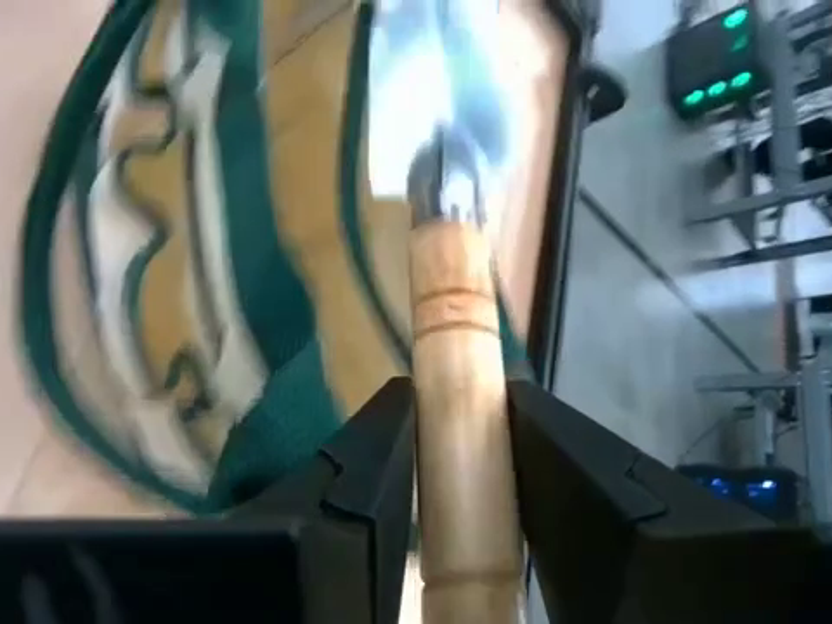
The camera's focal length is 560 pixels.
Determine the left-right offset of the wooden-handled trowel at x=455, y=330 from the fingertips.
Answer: left 3 millimeters
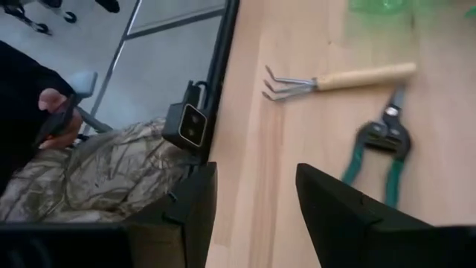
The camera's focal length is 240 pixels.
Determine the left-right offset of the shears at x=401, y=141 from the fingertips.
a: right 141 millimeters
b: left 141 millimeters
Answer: a
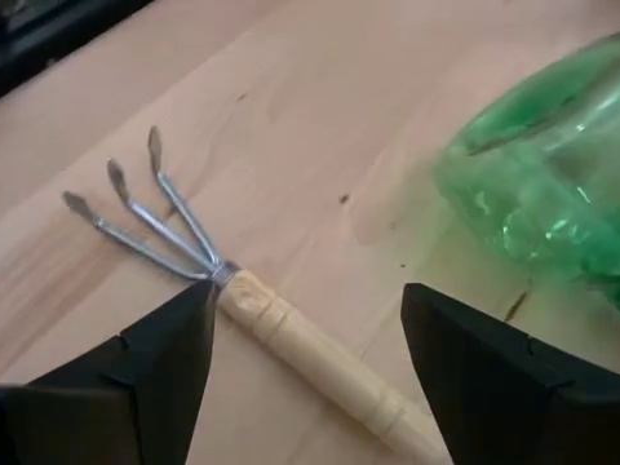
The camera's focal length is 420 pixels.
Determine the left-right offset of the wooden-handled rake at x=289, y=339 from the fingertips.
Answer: left 5 millimeters
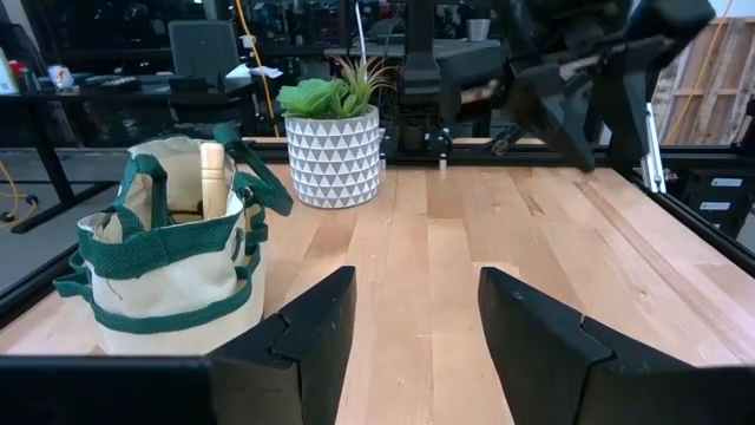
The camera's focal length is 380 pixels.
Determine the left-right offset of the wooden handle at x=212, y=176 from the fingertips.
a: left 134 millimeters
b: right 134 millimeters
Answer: a
